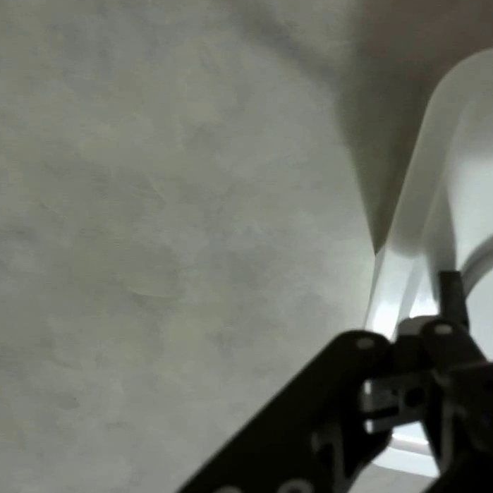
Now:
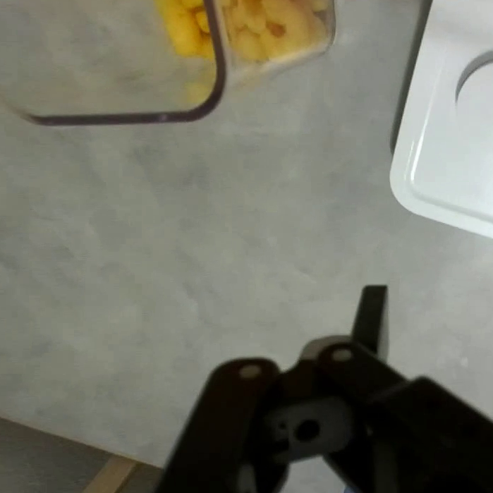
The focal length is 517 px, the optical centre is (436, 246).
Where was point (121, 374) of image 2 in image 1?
out of view
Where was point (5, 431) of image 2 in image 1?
out of view
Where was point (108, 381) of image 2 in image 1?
out of view
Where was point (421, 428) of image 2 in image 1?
on the gripper
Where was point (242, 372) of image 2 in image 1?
on the gripper
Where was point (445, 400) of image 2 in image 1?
on the gripper
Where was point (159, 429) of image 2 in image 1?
out of view
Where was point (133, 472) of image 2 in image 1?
out of view
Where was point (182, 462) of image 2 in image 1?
on the gripper
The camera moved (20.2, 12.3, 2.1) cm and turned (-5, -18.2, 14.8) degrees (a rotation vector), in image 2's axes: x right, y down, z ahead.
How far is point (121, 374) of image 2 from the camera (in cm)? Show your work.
In image 1: out of view, so can't triangulate
Depth by eye ≈ 48.7 cm
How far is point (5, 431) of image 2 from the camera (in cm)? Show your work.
In image 1: out of view, so can't triangulate
Depth by eye ≈ 55.0 cm
